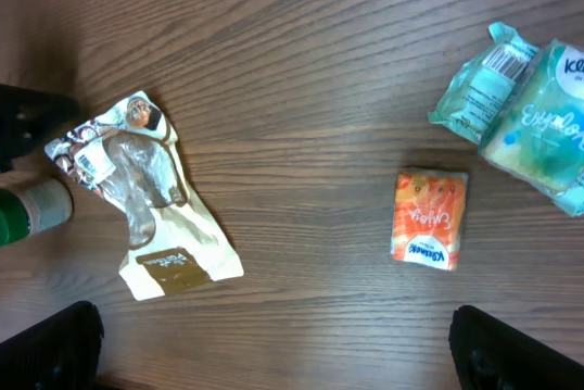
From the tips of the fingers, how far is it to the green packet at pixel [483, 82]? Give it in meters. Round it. 0.22 meters.
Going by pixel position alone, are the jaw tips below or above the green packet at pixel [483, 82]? Below.
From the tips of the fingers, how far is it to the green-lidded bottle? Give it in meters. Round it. 0.43 meters.
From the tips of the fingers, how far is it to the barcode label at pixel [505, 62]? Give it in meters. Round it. 0.23 meters.
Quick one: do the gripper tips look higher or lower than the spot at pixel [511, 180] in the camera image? Lower.
